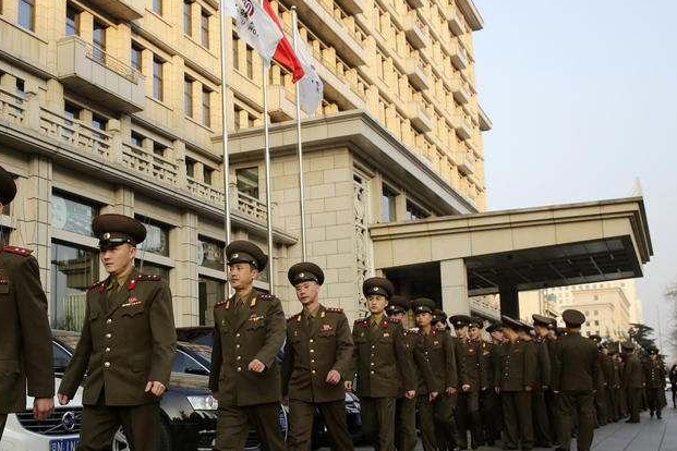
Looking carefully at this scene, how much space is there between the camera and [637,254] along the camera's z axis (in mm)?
34824

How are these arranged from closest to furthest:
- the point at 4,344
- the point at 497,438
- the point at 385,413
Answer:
the point at 4,344
the point at 385,413
the point at 497,438

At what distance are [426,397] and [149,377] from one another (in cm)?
686

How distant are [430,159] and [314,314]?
167 ft

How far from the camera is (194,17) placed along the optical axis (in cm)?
3109

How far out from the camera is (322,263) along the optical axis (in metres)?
31.8

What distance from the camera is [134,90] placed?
81.9ft

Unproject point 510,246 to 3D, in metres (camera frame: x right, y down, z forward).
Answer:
(6.08, 0.81, 31.39)

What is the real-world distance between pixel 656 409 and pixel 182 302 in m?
14.6

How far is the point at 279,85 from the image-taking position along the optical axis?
35611 mm

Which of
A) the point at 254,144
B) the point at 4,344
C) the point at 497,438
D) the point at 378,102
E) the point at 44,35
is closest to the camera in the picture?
the point at 4,344

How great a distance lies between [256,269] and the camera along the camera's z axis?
6.62 m

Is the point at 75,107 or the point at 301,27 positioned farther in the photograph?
the point at 301,27

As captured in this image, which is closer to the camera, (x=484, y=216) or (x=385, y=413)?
(x=385, y=413)

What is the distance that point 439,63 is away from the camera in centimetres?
6414

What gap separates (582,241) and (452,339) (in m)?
19.3

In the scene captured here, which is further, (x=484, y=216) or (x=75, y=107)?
(x=484, y=216)

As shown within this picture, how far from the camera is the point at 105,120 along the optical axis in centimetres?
2494

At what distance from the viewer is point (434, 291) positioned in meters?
43.7

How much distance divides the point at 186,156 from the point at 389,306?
21219 millimetres

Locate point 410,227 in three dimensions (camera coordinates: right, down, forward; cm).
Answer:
(270, 9, 3320)

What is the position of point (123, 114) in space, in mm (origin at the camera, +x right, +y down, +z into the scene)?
(-6572, -3400, 25449)

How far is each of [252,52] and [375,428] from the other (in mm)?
28608
